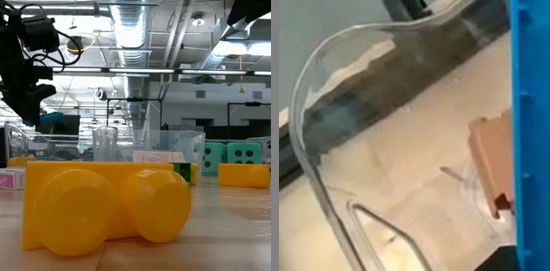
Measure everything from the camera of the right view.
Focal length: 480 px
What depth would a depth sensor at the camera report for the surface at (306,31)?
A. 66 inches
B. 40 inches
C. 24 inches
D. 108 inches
A
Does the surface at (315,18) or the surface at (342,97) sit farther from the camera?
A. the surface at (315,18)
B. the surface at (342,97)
A
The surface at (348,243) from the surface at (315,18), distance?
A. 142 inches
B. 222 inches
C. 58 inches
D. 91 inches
C
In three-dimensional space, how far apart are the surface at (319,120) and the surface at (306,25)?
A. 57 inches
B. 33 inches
A
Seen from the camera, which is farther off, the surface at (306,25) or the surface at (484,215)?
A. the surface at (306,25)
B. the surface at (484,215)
A
